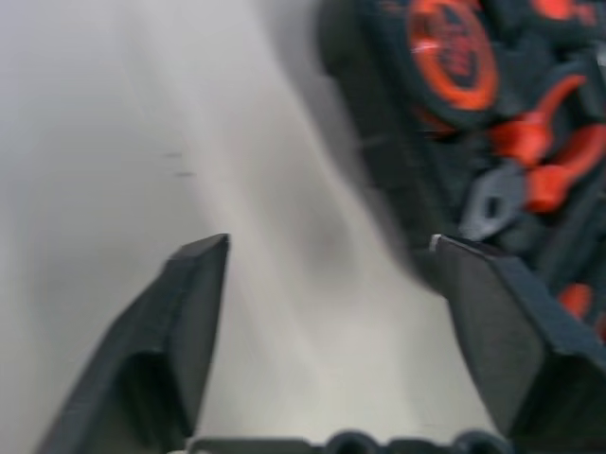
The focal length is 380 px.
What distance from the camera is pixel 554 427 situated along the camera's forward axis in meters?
0.07

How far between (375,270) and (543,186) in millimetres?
84

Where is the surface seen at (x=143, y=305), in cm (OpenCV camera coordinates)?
(-2.9, 1.4, 6.8)

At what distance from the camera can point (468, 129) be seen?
5.70 inches

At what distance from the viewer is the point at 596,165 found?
0.570ft

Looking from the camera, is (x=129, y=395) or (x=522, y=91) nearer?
(x=129, y=395)

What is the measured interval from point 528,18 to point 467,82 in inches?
2.25

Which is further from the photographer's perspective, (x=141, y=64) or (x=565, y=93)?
(x=565, y=93)

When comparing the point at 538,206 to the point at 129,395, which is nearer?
the point at 129,395

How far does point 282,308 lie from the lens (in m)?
0.13

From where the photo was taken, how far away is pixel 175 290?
7.0 centimetres

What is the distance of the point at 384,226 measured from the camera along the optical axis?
157 millimetres

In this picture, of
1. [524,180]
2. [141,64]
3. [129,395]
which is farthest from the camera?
[524,180]

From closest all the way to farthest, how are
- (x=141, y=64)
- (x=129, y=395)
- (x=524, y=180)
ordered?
(x=129, y=395)
(x=141, y=64)
(x=524, y=180)

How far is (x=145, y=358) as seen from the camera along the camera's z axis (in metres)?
0.06

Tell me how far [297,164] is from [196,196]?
41mm

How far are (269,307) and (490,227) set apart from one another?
0.09 metres

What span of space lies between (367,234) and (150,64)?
0.10m

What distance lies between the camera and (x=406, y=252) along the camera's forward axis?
0.16 metres

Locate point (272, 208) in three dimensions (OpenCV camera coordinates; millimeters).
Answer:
(-11, -7, 133)

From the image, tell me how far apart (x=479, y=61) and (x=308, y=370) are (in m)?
0.14

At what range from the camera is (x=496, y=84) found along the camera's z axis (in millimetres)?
152

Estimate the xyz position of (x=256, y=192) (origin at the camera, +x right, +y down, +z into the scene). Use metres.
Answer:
(-0.016, -0.013, 0.131)
